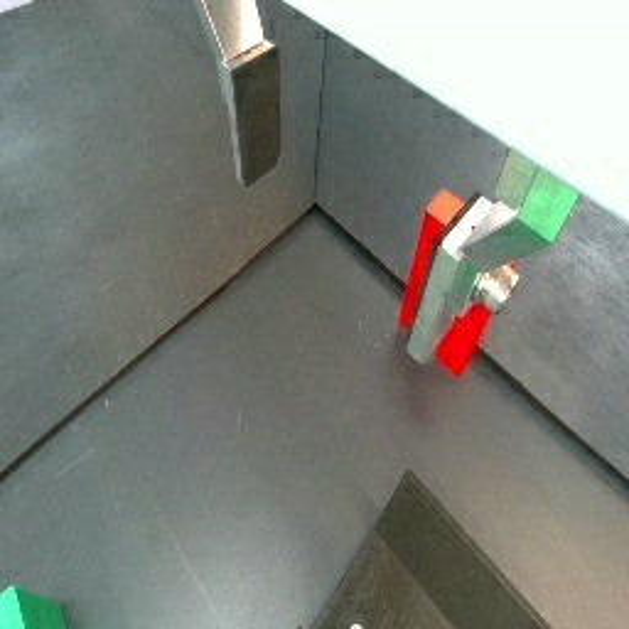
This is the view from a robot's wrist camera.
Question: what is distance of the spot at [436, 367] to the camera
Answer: Around 33.1 centimetres.

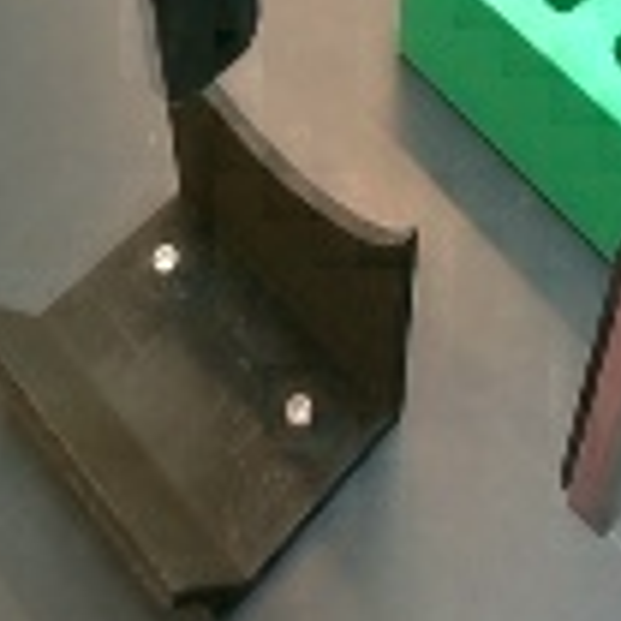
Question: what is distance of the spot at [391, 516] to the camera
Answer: Around 32.4 centimetres.

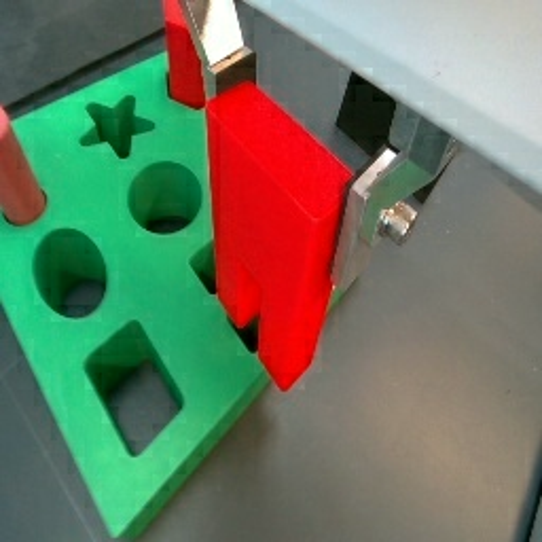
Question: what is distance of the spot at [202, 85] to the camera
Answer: Around 27.3 centimetres.

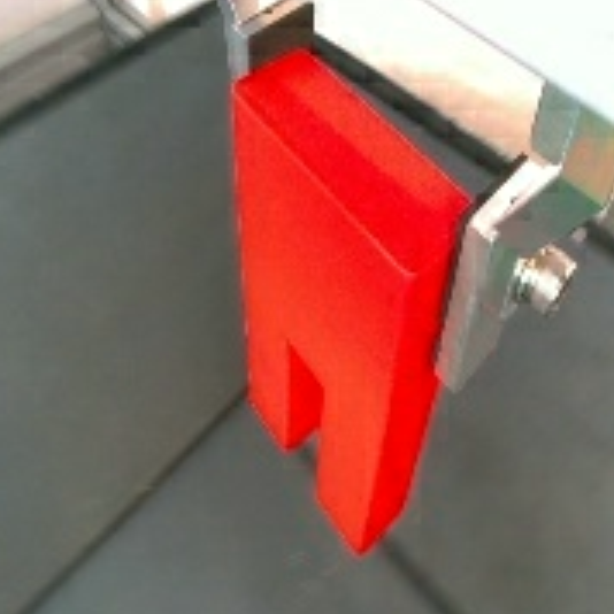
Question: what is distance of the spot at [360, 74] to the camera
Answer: Around 44.5 centimetres.

